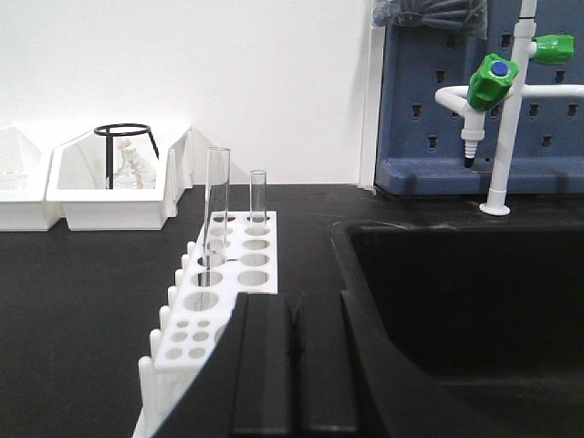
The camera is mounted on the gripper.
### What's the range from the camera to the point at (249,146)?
0.83 m.

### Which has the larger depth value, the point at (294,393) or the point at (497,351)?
The point at (497,351).

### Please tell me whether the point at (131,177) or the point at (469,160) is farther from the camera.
The point at (131,177).

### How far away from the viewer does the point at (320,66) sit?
0.78 m.

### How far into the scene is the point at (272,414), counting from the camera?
0.07 m.

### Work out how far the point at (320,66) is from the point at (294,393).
0.76 m.

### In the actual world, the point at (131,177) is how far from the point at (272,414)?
0.68 m.

